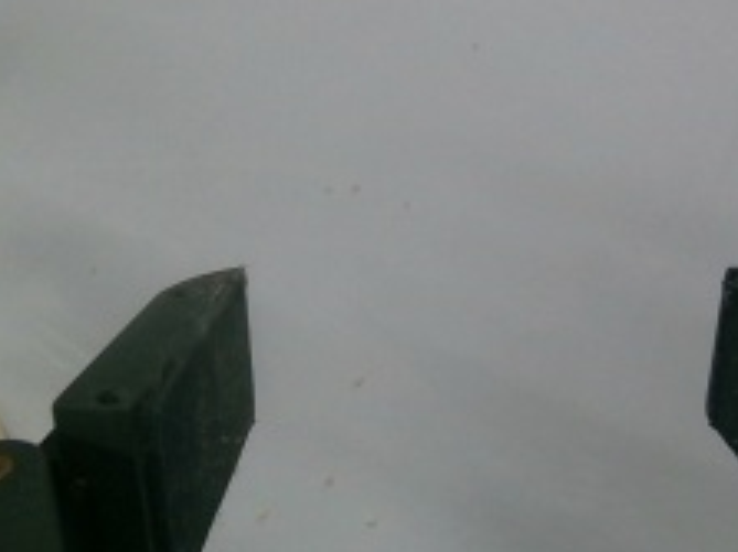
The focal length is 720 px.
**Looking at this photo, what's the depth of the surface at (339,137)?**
25.0 centimeters.

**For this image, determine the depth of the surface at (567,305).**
18.8 centimeters.

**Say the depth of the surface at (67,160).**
27.8 centimeters.

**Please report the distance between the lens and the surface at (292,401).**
19.1 centimeters.

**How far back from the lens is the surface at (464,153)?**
23.2 centimeters.

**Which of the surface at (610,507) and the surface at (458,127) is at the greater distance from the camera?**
The surface at (458,127).

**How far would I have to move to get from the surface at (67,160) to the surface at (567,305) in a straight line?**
19.5 centimeters.

